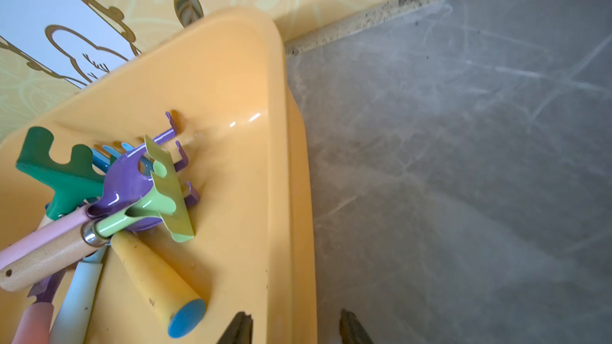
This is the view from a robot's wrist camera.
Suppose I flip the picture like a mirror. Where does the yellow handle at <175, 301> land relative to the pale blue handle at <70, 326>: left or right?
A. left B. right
A
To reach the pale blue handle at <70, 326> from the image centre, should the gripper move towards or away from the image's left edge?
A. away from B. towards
B
